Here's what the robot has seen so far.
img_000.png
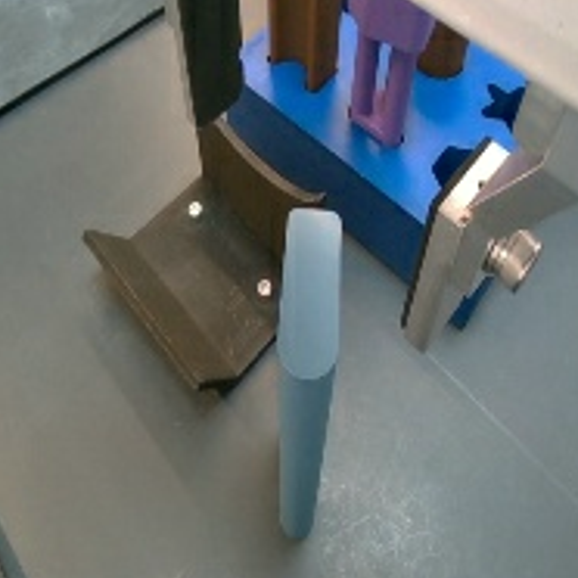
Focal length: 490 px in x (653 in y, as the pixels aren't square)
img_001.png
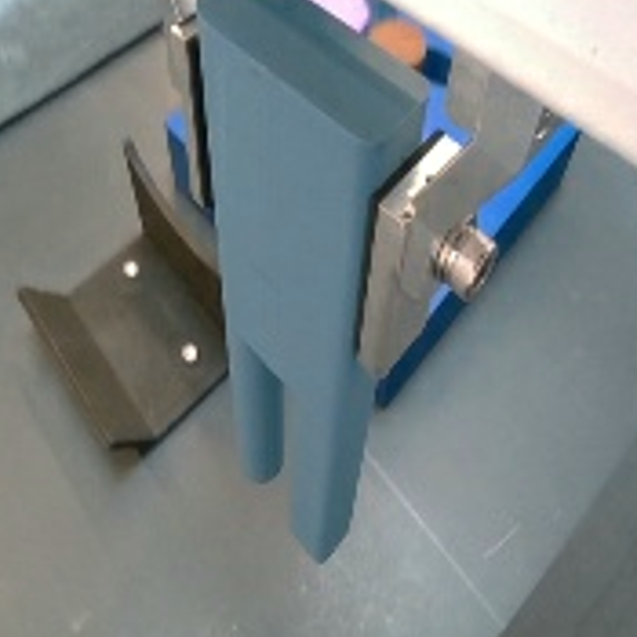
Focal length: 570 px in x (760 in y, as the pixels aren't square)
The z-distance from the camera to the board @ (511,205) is 41 cm.
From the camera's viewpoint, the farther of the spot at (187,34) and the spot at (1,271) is the spot at (1,271).
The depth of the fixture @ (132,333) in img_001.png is 40 cm.
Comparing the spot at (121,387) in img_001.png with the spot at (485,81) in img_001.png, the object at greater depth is the spot at (121,387) in img_001.png.
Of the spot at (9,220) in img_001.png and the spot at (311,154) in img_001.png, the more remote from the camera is the spot at (9,220) in img_001.png.
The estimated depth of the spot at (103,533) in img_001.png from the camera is 34 cm.
